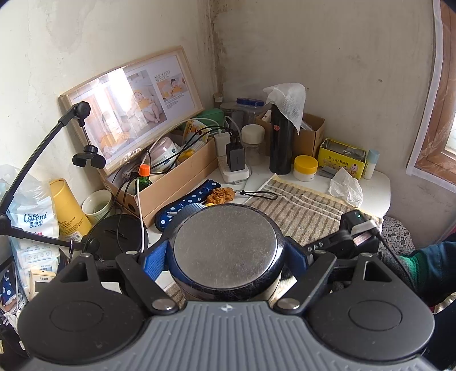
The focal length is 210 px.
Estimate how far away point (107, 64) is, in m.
0.393
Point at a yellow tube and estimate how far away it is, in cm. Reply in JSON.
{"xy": [66, 205], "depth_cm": 35.5}
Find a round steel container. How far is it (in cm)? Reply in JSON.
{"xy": [225, 239], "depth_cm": 11.5}
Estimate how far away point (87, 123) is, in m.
0.394
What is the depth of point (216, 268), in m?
0.100
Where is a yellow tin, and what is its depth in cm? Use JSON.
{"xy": [342, 157], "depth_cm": 52.1}
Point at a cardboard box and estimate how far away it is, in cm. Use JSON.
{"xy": [170, 177], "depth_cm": 46.3}
